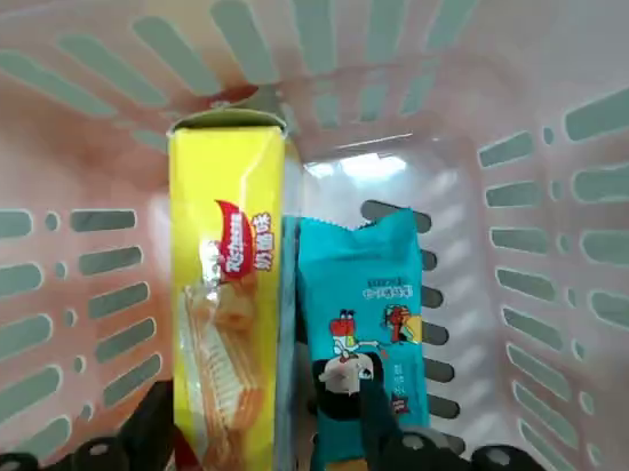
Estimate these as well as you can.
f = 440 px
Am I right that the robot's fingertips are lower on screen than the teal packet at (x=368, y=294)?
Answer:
Yes.
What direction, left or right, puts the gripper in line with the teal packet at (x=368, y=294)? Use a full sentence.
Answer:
For alignment with the teal packet at (x=368, y=294), the direction of travel is right.
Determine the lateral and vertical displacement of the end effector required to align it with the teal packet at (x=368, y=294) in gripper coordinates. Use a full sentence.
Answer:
Aligning the claw with the teal packet at (x=368, y=294) in gripper coordinates takes 3.8 centimetres right and 2.8 centimetres up.
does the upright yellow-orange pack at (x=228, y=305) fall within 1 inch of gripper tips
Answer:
no
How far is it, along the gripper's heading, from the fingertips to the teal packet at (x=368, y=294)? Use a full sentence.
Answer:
The remaining forward travel before the fingers are even with the teal packet at (x=368, y=294) is 2.9 centimetres.
